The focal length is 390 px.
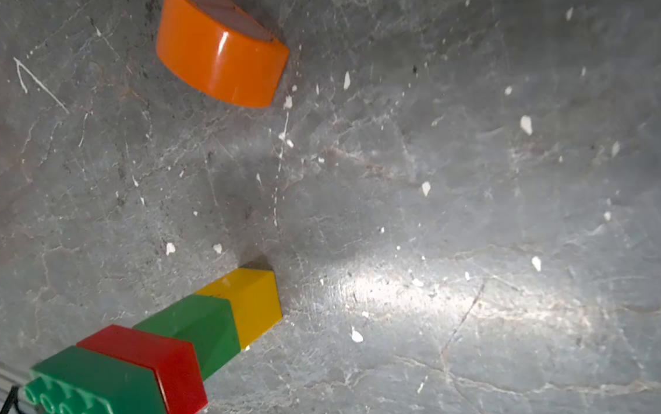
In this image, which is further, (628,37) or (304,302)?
(304,302)

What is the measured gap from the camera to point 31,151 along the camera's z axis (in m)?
0.379

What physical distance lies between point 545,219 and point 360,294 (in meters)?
0.107

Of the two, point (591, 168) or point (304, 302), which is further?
point (304, 302)

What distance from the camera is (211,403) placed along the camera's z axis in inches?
13.10

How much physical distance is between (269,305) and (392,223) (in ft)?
0.326

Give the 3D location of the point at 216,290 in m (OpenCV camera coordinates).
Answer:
(-0.066, 0.047, 0.238)

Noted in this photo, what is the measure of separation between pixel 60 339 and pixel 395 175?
1.476ft

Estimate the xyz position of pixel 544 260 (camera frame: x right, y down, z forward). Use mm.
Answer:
(95, 23, 163)

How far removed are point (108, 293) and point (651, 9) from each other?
16.45 inches

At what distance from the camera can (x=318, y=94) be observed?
0.206m

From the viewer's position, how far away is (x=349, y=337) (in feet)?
0.769

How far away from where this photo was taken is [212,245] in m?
0.281

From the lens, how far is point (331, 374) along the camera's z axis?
0.251 m

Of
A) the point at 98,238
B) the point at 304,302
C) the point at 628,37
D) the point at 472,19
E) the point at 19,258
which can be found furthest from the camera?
the point at 19,258

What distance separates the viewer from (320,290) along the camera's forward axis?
23.8 centimetres

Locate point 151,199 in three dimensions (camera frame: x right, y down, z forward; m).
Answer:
(-0.129, -0.004, 0.304)

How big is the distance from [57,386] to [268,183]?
0.433 feet

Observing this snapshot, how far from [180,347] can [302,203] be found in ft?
0.305

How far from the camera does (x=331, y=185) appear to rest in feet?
0.707

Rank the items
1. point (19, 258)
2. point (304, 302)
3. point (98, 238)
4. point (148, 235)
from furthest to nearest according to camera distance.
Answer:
1. point (19, 258)
2. point (98, 238)
3. point (148, 235)
4. point (304, 302)

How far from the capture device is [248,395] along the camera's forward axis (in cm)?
30.3
